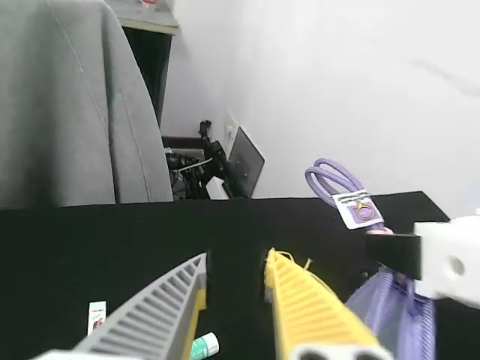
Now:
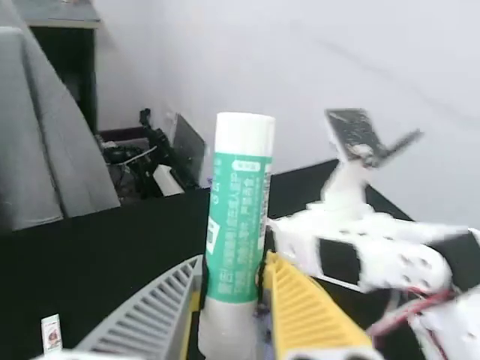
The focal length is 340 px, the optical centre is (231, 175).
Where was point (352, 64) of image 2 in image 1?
[455, 83]
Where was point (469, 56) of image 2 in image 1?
out of view
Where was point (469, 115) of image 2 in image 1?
out of view
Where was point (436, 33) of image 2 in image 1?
out of view
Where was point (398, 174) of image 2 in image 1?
out of view
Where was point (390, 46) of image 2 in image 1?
out of view
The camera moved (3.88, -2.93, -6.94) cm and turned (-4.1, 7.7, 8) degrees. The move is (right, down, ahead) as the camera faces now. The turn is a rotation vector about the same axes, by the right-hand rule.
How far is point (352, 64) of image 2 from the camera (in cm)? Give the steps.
In image 1: (455, 83)
Lens distortion: small
Corrected for the turn = (455, 83) rotated by (4.1, -7.7, -8) degrees = (384, 38)
Parallax in x = 384 − 352 = 32 px
Pixels from centre = 384 − 231 = 153 px
Depth = (focal length × move right − pixels from centre × move ahead) / parallax = (340 × 3.88 − 153 × (-6.94)) / 32 = (1319.2 − (-1061.82)) / 32 = 2381.02 / 32 = 74.4 cm
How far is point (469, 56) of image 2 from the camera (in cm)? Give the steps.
In image 1: out of view, so can't triangulate
Estimated depth ≈ 56.2 cm
